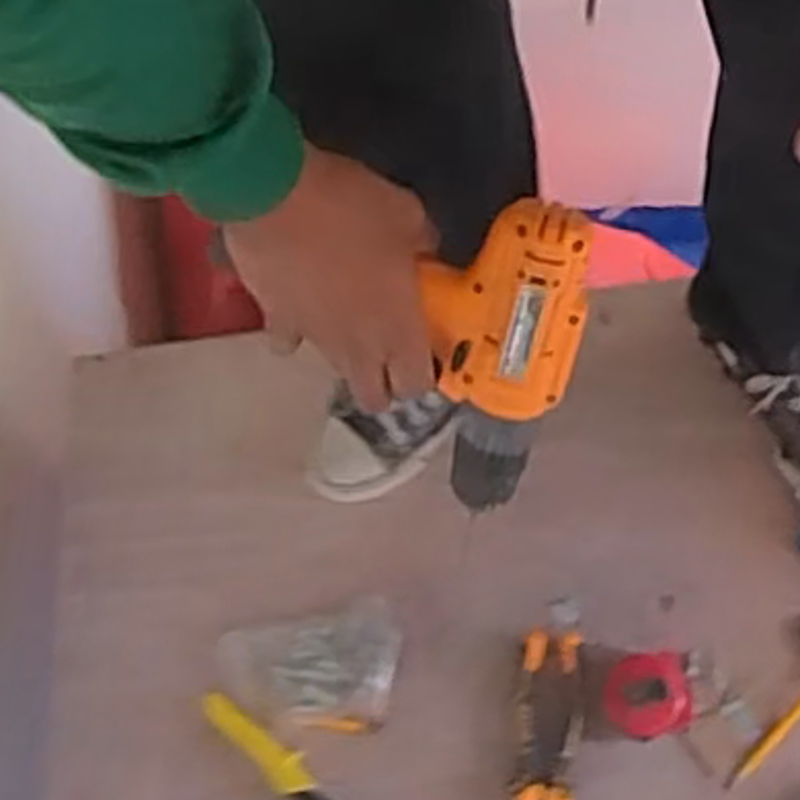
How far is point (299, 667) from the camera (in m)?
0.969
